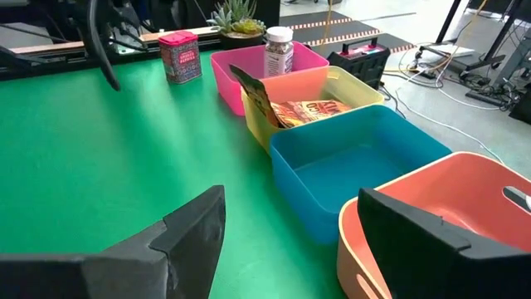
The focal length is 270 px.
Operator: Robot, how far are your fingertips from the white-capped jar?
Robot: I'd put it at 40.2 centimetres.
